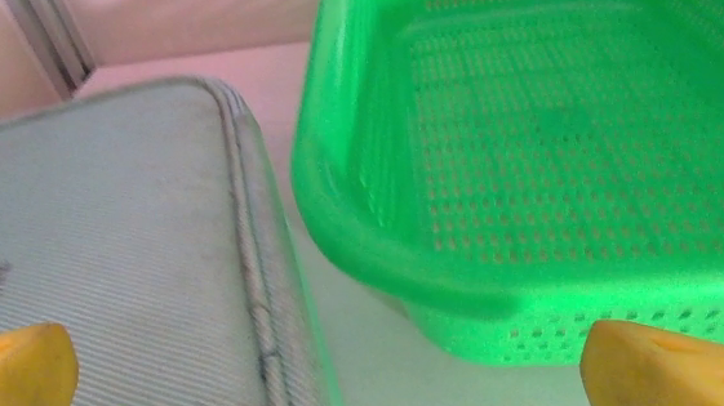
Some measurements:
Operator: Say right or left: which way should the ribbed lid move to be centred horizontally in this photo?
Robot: Right.
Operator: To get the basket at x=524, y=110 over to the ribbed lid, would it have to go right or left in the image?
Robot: Left.
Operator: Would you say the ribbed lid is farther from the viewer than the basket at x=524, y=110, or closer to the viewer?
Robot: Closer.
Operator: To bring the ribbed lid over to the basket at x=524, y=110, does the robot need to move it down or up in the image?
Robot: Up.
